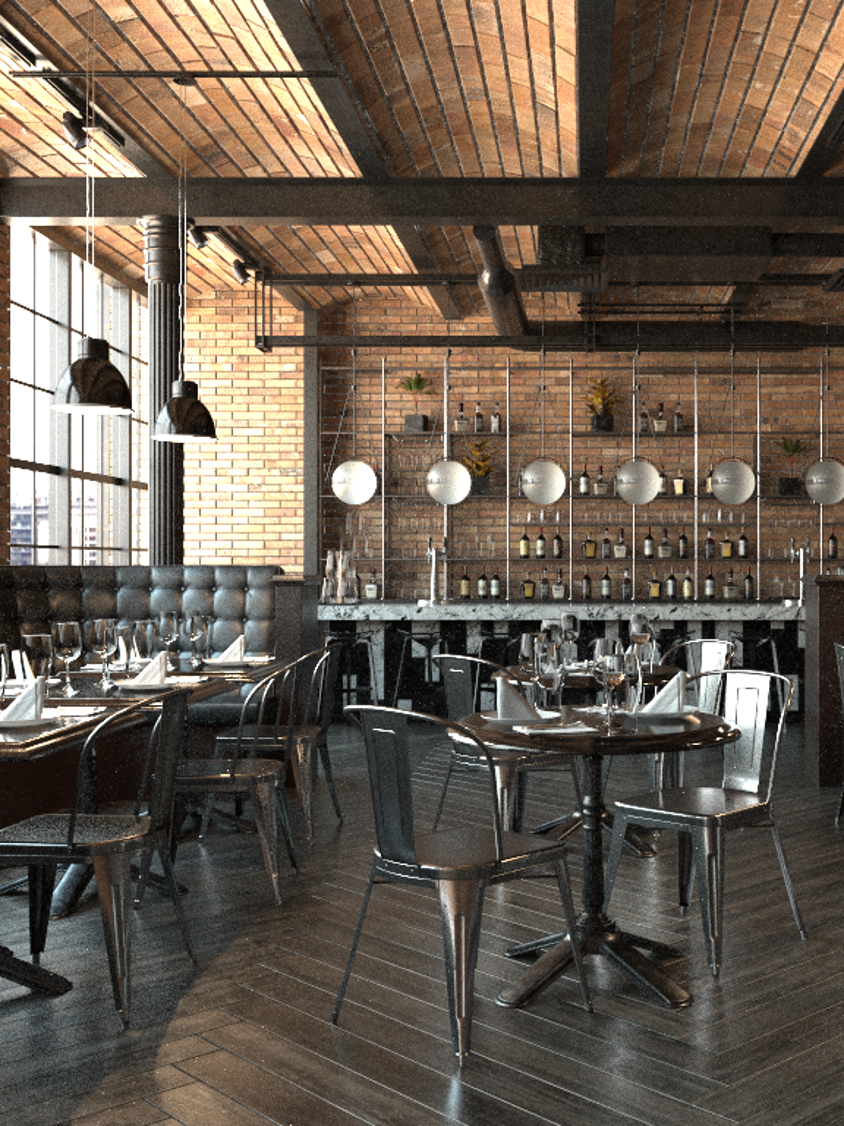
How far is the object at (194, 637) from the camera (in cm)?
602.4
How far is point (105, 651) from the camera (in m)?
4.865
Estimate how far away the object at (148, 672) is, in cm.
481.0
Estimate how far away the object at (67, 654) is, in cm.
465.0
